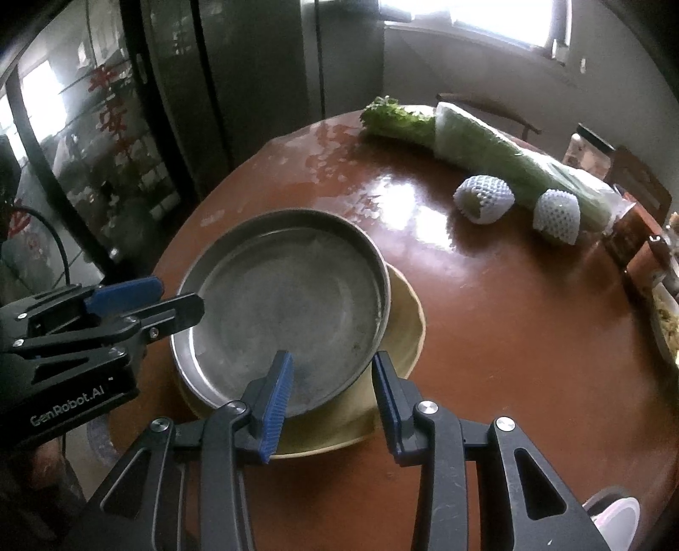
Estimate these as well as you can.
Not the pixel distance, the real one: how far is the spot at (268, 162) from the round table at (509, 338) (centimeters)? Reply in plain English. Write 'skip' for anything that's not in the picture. The 3D distance between the spot at (268, 162) and the round table at (509, 338) comes to 36 cm.
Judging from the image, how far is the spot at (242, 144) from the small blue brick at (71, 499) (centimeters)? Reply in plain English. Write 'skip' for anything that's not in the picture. skip
